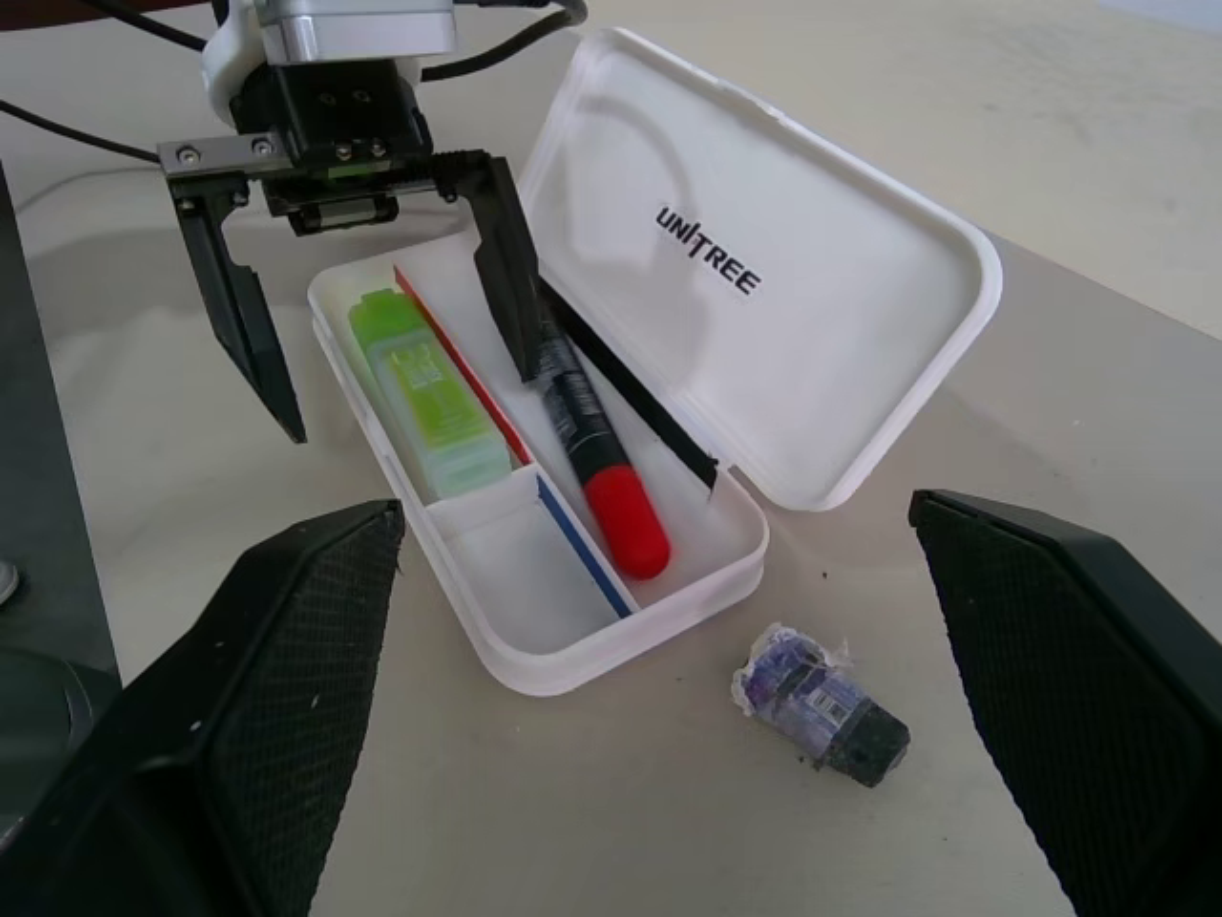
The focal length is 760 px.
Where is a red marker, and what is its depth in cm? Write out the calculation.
Location: (617, 497)
Opposite edges: (570, 458), (615, 437)
Apparent size = sqrt((615 - 570)^2 + (458 - 437)^2) = 50 px
Physical size: about 1.6 cm
Depth = focal length * physical size / apparent size = 760 * 1.6 / 50 = 24.3 cm
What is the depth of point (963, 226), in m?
0.18
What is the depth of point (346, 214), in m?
0.25
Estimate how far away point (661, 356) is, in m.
0.26
